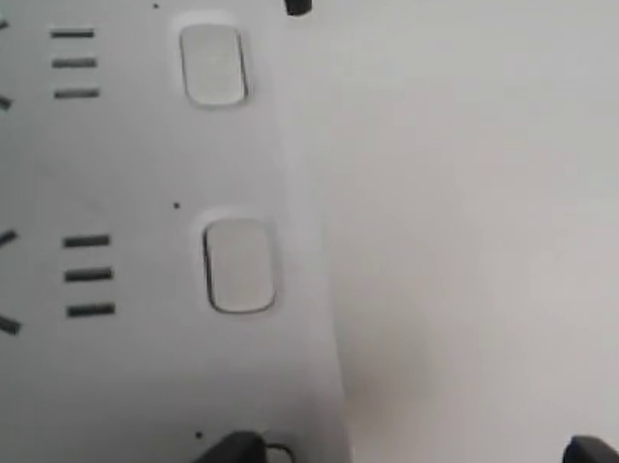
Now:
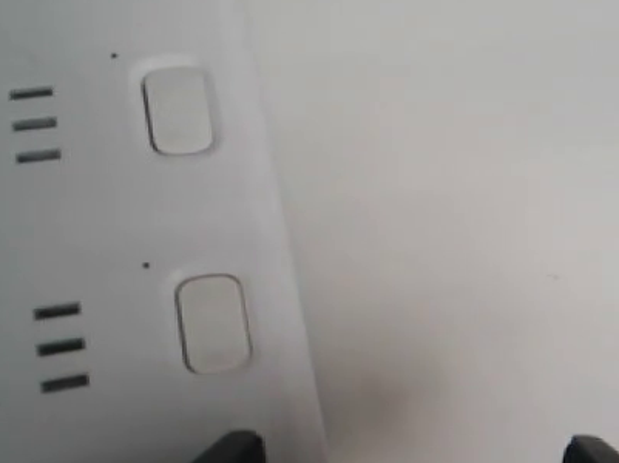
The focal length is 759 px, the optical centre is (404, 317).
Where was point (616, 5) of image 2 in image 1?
out of view
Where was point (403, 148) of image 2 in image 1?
[467, 312]
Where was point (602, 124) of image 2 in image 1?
out of view
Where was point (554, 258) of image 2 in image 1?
[614, 434]
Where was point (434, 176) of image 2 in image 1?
[497, 342]
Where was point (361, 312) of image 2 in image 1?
out of view
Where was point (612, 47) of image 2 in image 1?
out of view
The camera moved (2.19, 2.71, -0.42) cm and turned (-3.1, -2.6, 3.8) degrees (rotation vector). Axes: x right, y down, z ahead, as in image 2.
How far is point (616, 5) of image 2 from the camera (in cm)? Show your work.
Same point in image 1: out of view, so can't triangulate
Estimated depth ≈ 19.2 cm
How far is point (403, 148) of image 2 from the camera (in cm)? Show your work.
Same point in image 1: (467, 312)
Lens distortion: small
With the camera's turn undone = (467, 312) rotated by (3.1, 2.6, -3.8) degrees = (500, 265)
Disparity in y = 265 - 148 = 117 px
Pixels from centre = 265 - 317 = -52 px
Depth = (focal length × move down - pixels from centre × move ahead) / disparity = (759 × 2.71 - (-52) × (-0.42)) / 117 = (2056.89 - 21.84) / 117 = 2035.05 / 117 = 17.4 cm
